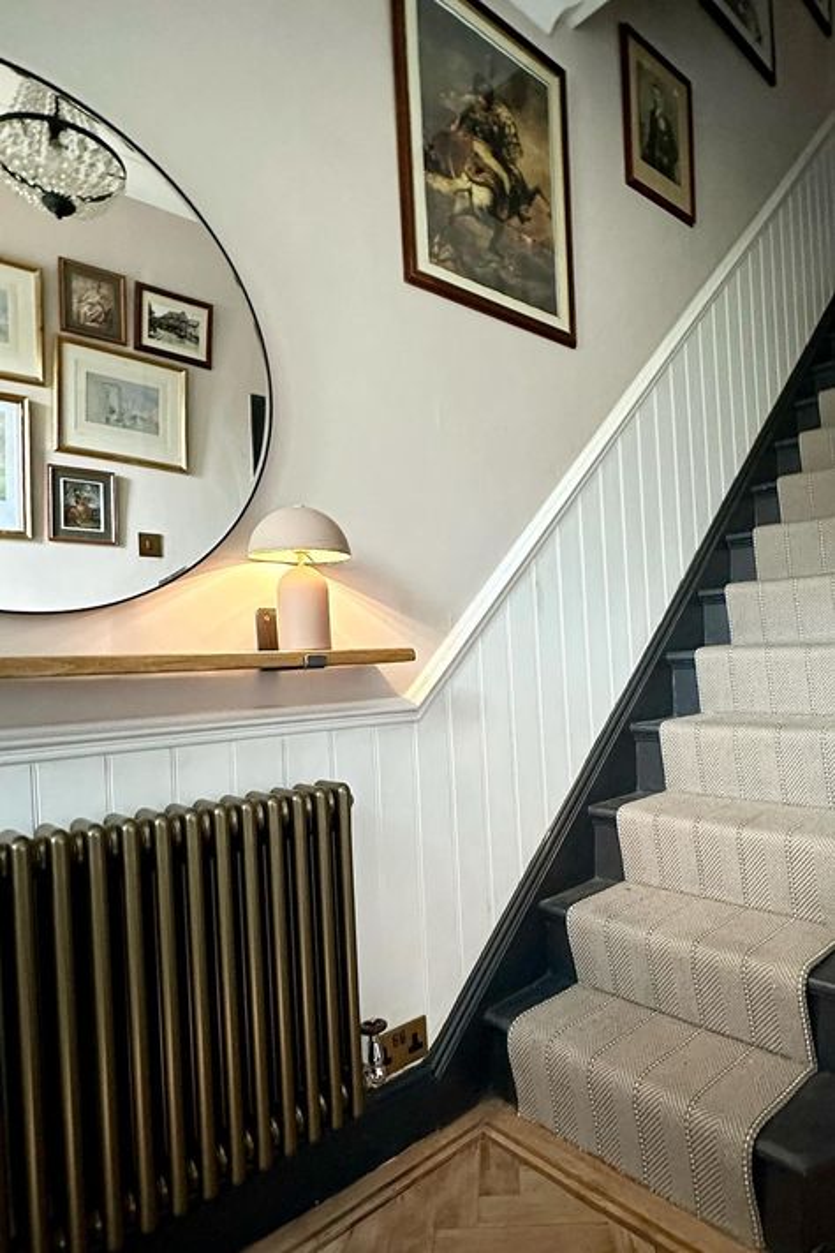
1. So is the lamp base further from the camera than 80 cm, would you say? Yes or no?
yes
2. Tell me how far into the scene the table lamp sits, measured from the camera.
Its depth is about 164 cm.
3. What's the distance to the surface at (339, 140) from the camera position?
Close to 187 cm.
